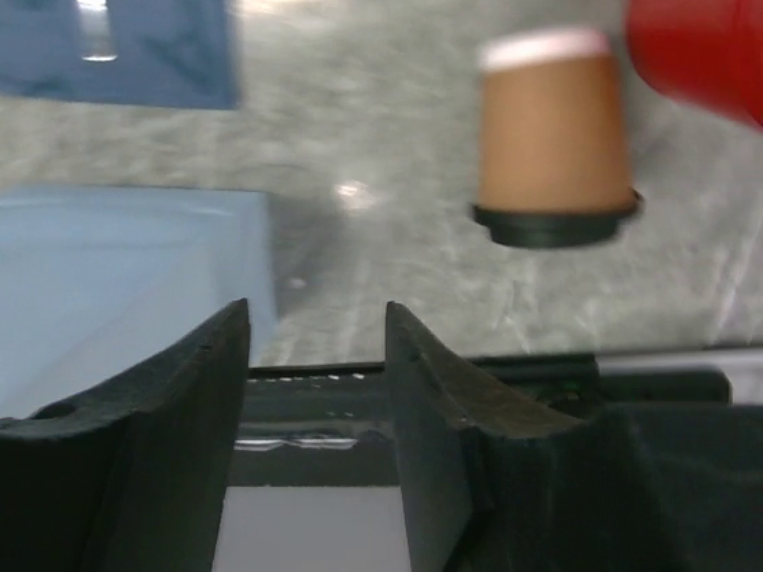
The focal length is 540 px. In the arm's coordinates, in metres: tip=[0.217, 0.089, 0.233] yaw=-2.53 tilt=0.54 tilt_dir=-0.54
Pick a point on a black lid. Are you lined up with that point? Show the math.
Black lid: at (511, 228)
Spot straight below the gripper: (411, 149)
Gap right in the picture ≈ 0.061 m
Gap up in the picture ≈ -0.022 m
Picture right, in the arm's axes = (cos(yaw), sin(yaw)) = (cos(-2.53), sin(-2.53)) = (-0.819, -0.574)
Picture up, in the arm's axes = (-sin(yaw), cos(yaw)) = (0.574, -0.819)
Move = gap right · picture right + gap up · picture up = 0.061 · (-0.819, -0.574) + (-0.022) · (0.574, -0.819) = (-0.063, -0.017) m
New position = tip + move = (0.217, 0.089) + (-0.063, -0.017) = (0.154, 0.072) m
Length of the move = √((-0.063)² + (-0.017)²) = 0.065 m
Lined up (within 0.02 m)? 0.065 ≥ 0.02, so no
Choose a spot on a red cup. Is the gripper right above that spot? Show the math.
Red cup: at (695, 26)
Spot straight below the gripper: (411, 149)
Gap right in the picture ≈ 0.119 m
Gap up in the picture ≈ 0.074 m
Picture right, in the arm's axes = (cos(yaw), sin(yaw)) = (cos(-2.53), sin(-2.53)) = (-0.819, -0.574)
Picture up, in the arm's axes = (-sin(yaw), cos(yaw)) = (0.574, -0.819)
Move = gap right · picture right + gap up · picture up = 0.119 · (-0.819, -0.574) + 0.074 · (0.574, -0.819) = (-0.055, -0.129) m
New position = tip + move = (0.217, 0.089) + (-0.055, -0.129) = (0.162, -0.040) m
Length of the move = √((-0.055)² + (-0.129)²) = 0.140 m
Lined up (within 0.02 m)? 0.140 ≥ 0.02, so no
